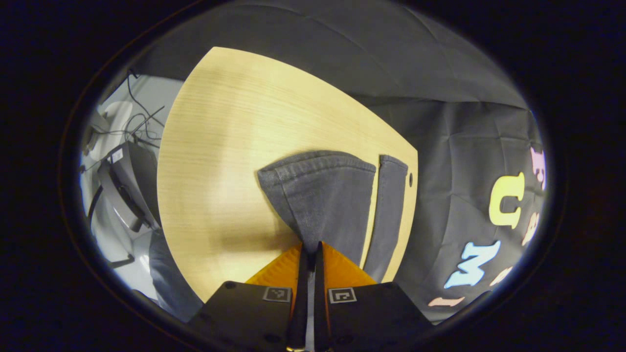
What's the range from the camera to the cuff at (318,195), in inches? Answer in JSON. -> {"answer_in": 7.7}
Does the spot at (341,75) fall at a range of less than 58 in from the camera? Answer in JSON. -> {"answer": true}
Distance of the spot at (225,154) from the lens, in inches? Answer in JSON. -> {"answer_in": 5.3}
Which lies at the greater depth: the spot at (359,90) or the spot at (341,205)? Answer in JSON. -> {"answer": "spot at (359,90)"}
